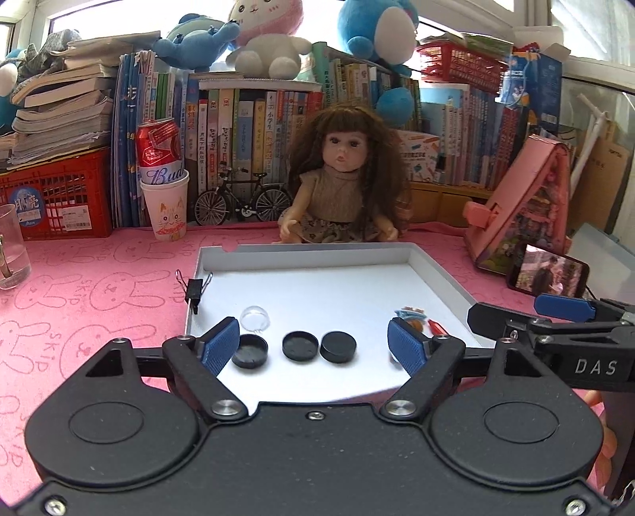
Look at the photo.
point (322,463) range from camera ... 1.7 in
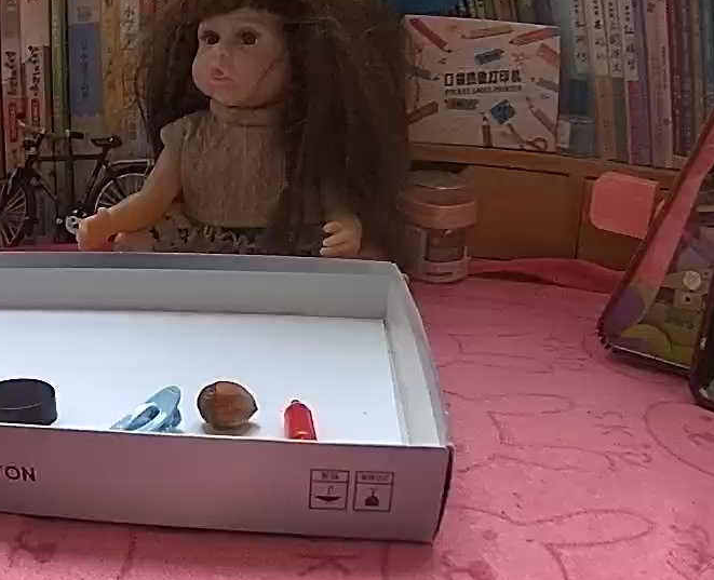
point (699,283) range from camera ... 16.2 in
